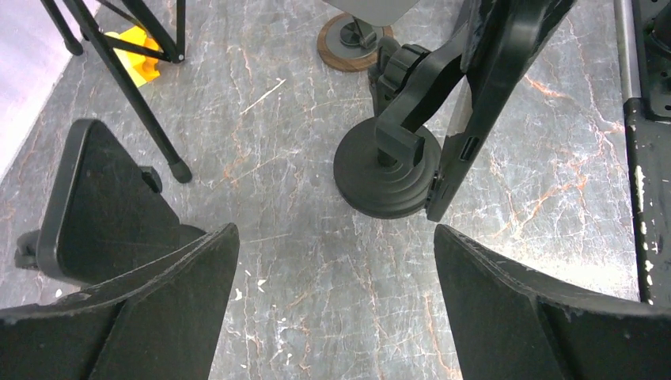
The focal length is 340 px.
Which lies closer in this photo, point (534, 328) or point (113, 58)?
point (534, 328)

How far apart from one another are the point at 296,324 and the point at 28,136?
0.438 m

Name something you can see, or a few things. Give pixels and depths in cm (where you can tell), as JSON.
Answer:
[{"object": "tripod leg", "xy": [126, 87], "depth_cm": 31.4}, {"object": "yellow block", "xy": [141, 40]}, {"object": "black phone stand", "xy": [411, 79], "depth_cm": 16.2}]

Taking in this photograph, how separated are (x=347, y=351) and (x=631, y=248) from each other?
10.51 inches

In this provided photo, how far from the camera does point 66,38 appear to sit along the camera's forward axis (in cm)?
45.4

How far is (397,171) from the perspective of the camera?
0.337m

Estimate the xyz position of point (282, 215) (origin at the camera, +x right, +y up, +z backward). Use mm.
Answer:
(-60, -26, -357)

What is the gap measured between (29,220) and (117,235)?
349 millimetres

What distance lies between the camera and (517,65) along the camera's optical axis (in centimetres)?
8.4

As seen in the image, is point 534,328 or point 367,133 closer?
point 534,328

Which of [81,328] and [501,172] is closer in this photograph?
[81,328]

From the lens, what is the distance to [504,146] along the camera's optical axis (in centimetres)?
35.0

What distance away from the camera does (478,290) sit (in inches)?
3.98

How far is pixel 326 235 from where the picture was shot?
13.51 inches

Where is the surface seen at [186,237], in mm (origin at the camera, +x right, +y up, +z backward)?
(-156, -46, -344)

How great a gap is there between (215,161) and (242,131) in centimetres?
4.6

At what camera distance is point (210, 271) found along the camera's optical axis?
0.117 meters

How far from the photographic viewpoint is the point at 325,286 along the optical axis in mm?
326
